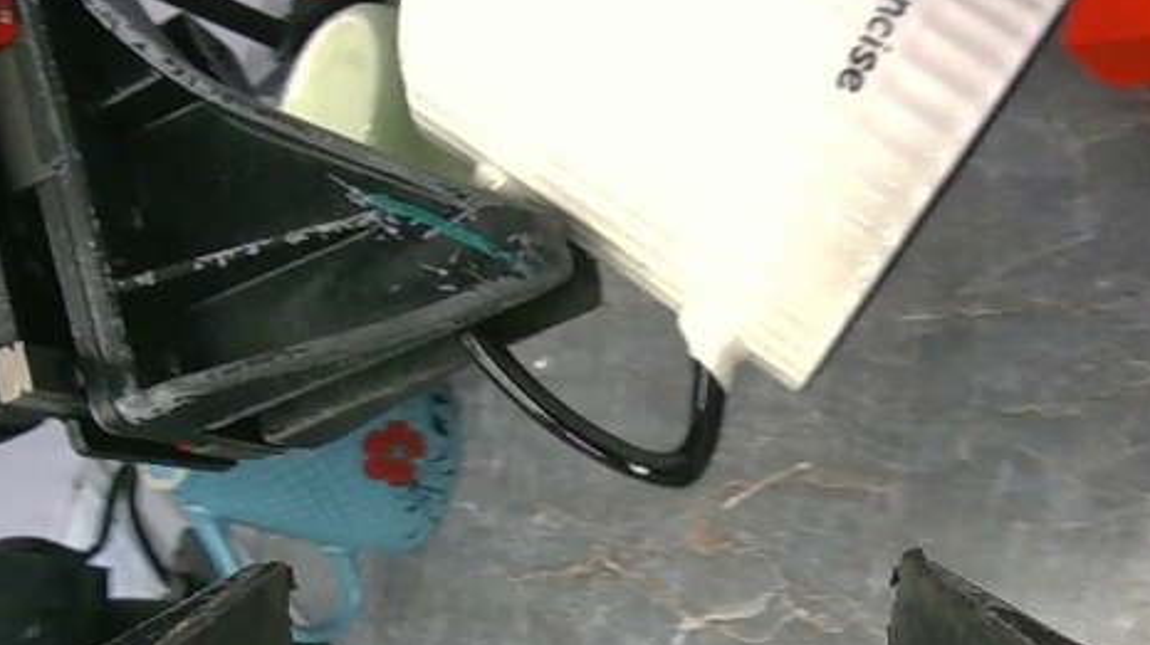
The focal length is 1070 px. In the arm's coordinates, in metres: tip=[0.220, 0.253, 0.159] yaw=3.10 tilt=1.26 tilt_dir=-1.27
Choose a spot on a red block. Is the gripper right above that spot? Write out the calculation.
Red block: pixel (1148, 16)
Spot straight below the gripper: (1051, 632)
Gap right in the image ≈ 0.047 m
Gap up in the image ≈ 0.128 m
Image right, in the arm's axes = (cos(yaw), sin(yaw)) = (cos(3.10), sin(3.10)) = (-0.999, 0.042)
Image up, in the arm's axes = (-sin(yaw), cos(yaw)) = (-0.042, -0.999)
Move = gap right × image right + gap up × image up = 0.047 × (-0.999, 0.042) + 0.128 × (-0.042, -0.999) = (-0.052, -0.126) m
Target = tip + move = (0.220, 0.253) + (-0.052, -0.126) = (0.168, 0.127) m
Length of the move = √((-0.052)² + (-0.126)²) = 0.136 m
Lined up (within 0.02 m)? 0.136 ≥ 0.02, so no
